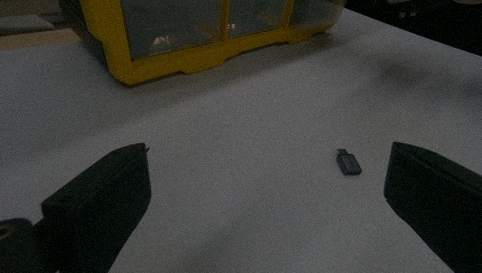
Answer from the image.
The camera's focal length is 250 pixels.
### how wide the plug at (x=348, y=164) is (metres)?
0.016 m

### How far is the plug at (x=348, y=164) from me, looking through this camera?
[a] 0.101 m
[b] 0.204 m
b

